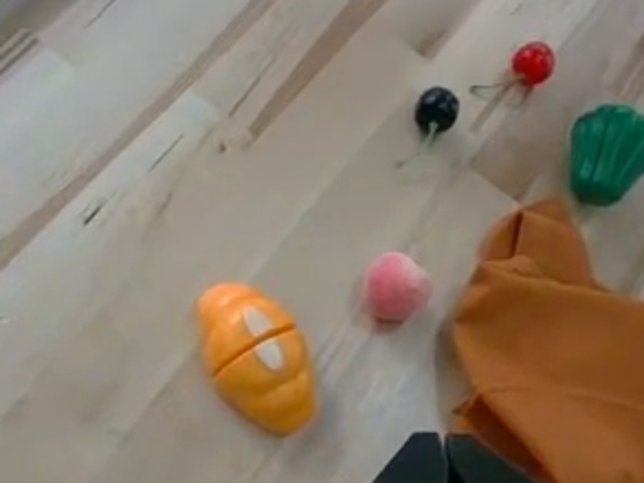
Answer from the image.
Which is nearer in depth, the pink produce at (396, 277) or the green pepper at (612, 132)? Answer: The pink produce
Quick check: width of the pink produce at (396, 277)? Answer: 3.3 centimetres
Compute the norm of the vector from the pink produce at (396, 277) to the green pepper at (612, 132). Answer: 15.7 centimetres
